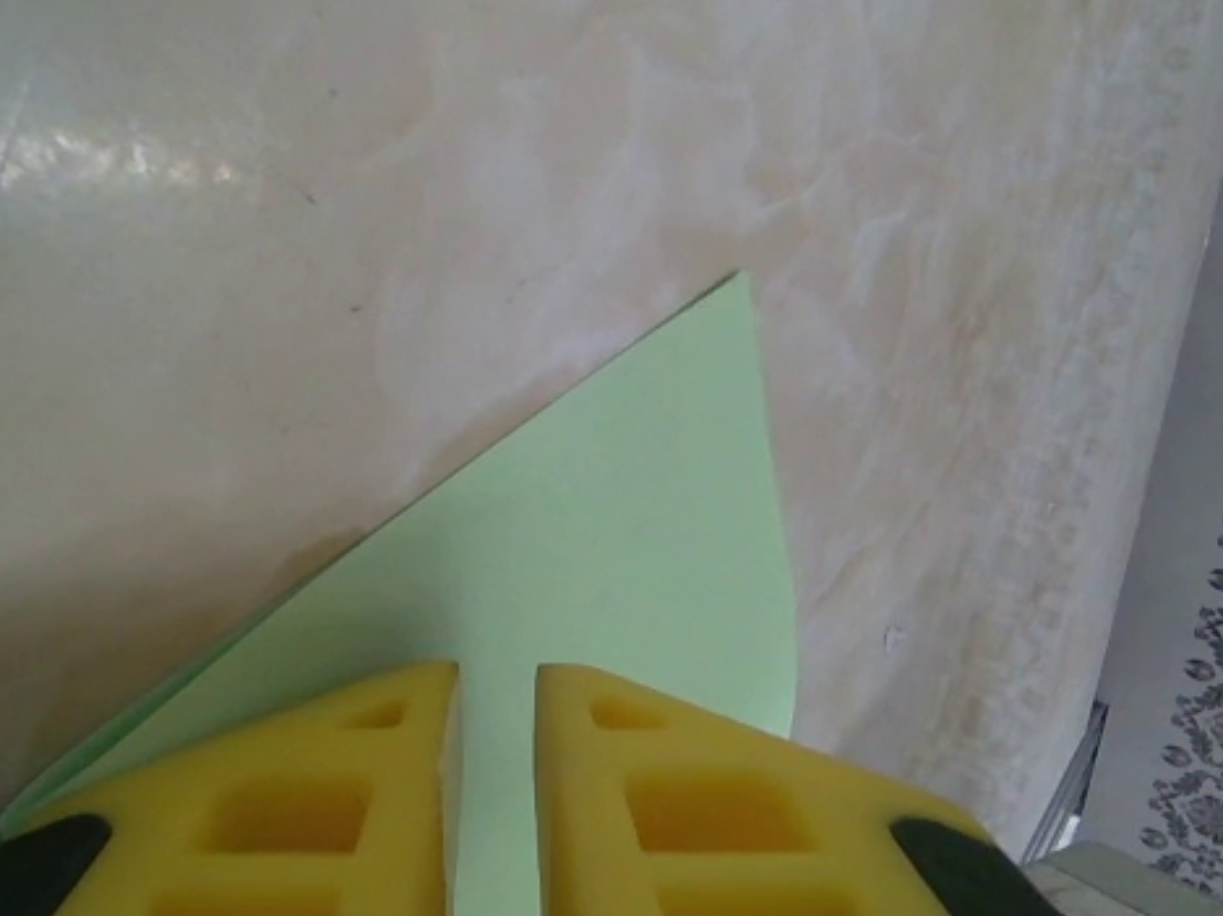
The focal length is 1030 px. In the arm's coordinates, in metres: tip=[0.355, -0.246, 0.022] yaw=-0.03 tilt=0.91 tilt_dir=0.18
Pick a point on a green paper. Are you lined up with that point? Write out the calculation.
Green paper: at (614, 538)
Going straight down, the gripper lands at: (433, 679)
Gap right in the image: about 0.030 m
Gap up in the image: about 0.004 m
Image right, in the arm's axes = (cos(yaw), sin(yaw)) = (cos(-0.03), sin(-0.03)) = (1.000, -0.030)
Image up, in the arm's axes = (-sin(yaw), cos(yaw)) = (0.030, 1.000)
Move = gap right * image right + gap up * image up = 0.030 * (1.000, -0.030) + 0.004 * (0.030, 1.000) = (0.030, 0.003) m
New position = tip + move = (0.355, -0.246) + (0.030, 0.003) = (0.385, -0.243) m
Length of the move = sqrt(0.030^2 + 0.003^2) = 0.030 m
Lined up (within 0.02 m)? 0.030 >= 0.02, so no
